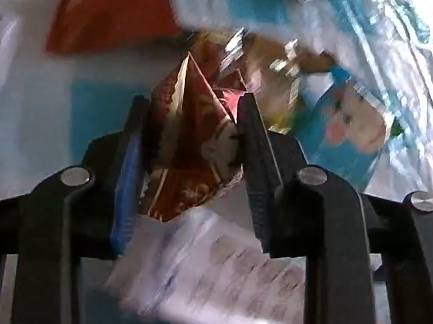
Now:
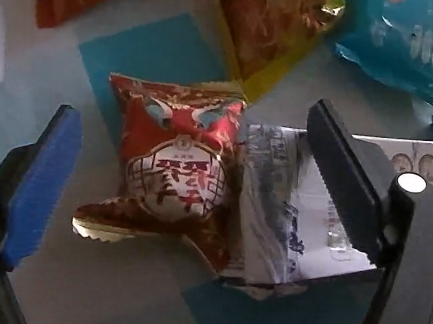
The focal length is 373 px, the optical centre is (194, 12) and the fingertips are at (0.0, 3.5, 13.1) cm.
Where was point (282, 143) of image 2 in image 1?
[188, 220]
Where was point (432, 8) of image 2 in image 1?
[358, 161]
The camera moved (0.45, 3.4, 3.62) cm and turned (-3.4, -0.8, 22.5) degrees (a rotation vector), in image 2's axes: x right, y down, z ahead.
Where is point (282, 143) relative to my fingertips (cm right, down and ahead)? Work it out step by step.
Same point in image 1: (188, 220)
Lens distortion: too large to triangulate
Depth ≈ 11.2 cm
Right of the camera ≈ 2.8 cm
Down from the camera ≈ 4.2 cm
Offset = (right, down, depth) - fingertips = (2.8, 4.2, 11.2) - (0.0, 3.5, 13.1) = (2.8, 0.7, -1.9) cm
Is that point where the fingertips would close? maybe
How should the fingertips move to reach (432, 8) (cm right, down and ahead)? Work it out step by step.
Same point in image 1: (358, 161)
Lens distortion: too large to triangulate
Depth ≈ 16.6 cm
Right of the camera ≈ 12.5 cm
Down from the camera ≈ -0.2 cm
Offset = (right, down, depth) - fingertips = (12.5, -0.2, 16.6) - (0.0, 3.5, 13.1) = (12.5, -3.7, 3.5) cm
Is that point where the fingertips would close? no
